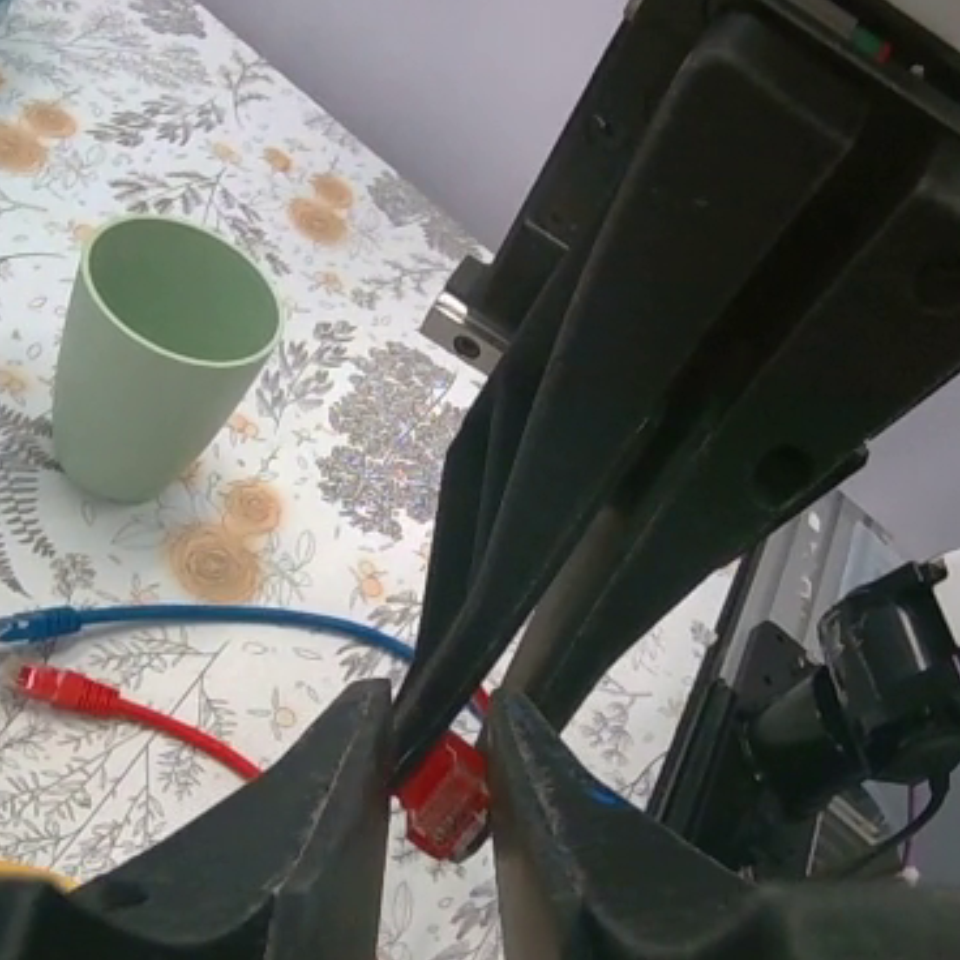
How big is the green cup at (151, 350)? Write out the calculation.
True size ≈ 11.9 cm
Opposite edges: (83, 488), (210, 234)
Apparent size = sqrt((210 - 83)^2 + (488 - 234)^2) = 284 px
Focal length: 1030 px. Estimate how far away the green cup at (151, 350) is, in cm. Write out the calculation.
Depth = focal length * true size / apparent size = 1030 * 11.9 / 284 = 43.2 cm
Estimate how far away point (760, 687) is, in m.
0.584
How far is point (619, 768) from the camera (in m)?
0.513
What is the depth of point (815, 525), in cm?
73.6
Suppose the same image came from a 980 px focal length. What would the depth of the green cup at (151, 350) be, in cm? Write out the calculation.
Depth = focal length * true size / apparent size = 980 * 11.9 / 284 = 41.1 cm
